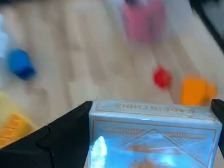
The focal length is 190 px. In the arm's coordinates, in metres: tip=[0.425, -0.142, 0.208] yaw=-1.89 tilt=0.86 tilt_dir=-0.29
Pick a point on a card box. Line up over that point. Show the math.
Card box: at (155, 143)
Going straight down, the gripper lands at: (153, 108)
Gap right in the image ≈ 0.000 m
Gap up in the image ≈ -0.021 m
Image right, in the arm's axes = (cos(yaw), sin(yaw)) = (cos(-1.89), sin(-1.89)) = (-0.314, -0.949)
Image up, in the arm's axes = (-sin(yaw), cos(yaw)) = (0.949, -0.314)
Move = gap right * image right + gap up * image up = 0.000 * (-0.314, -0.949) + (-0.021) * (0.949, -0.314) = (-0.020, 0.007) m
New position = tip + move = (0.425, -0.142) + (-0.020, 0.007) = (0.405, -0.135) m
Length of the move = sqrt((-0.020)^2 + 0.007^2) = 0.021 m
Lined up already (within 0.02 m)? 0.021 >= 0.02, so no
